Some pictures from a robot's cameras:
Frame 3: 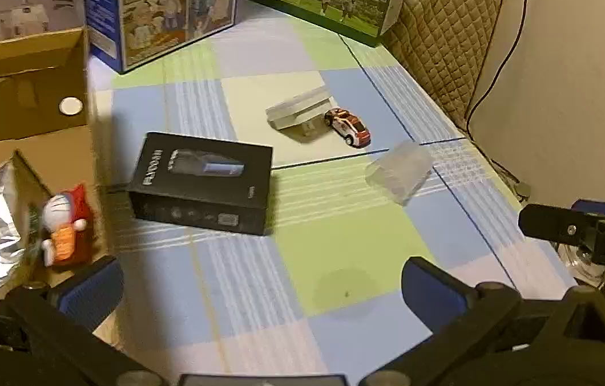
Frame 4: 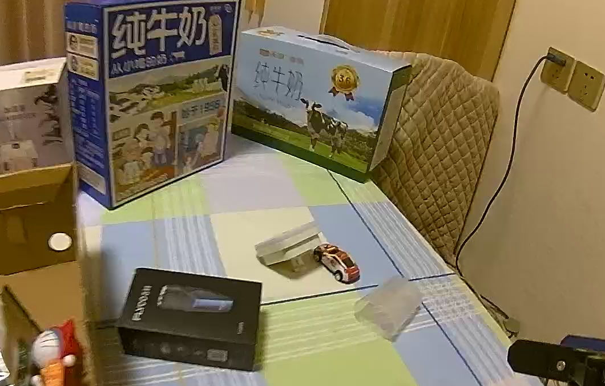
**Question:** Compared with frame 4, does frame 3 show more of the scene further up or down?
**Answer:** Down

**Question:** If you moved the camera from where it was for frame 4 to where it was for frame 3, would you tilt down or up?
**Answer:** Down

